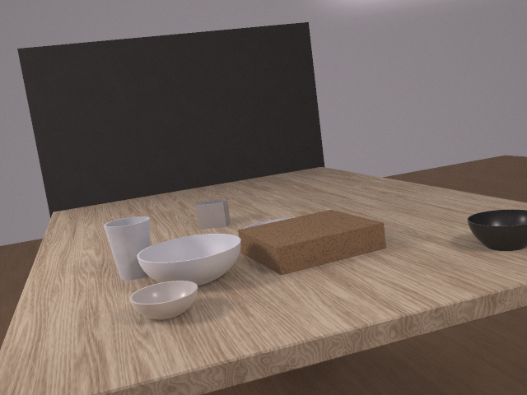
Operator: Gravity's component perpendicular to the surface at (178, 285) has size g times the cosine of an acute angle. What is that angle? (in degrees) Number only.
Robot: 69
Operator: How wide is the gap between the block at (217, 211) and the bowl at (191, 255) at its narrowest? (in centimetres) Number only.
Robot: 27.7
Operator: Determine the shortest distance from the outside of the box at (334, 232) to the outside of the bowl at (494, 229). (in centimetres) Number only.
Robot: 12.4
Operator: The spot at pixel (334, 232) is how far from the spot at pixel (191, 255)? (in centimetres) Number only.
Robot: 23.8
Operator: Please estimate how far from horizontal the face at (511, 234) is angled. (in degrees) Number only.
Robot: 68
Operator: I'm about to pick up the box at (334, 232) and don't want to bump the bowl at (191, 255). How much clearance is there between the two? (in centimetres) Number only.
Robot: 3.2
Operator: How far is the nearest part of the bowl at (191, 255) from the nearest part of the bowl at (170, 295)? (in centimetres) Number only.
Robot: 2.0
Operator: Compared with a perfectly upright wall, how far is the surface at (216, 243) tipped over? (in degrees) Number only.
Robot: 20
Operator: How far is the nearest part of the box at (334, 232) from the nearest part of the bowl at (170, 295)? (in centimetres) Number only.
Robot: 14.0
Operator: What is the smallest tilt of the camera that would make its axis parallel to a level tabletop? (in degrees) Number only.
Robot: 9
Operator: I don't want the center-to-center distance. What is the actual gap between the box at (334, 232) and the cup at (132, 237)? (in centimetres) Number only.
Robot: 14.9
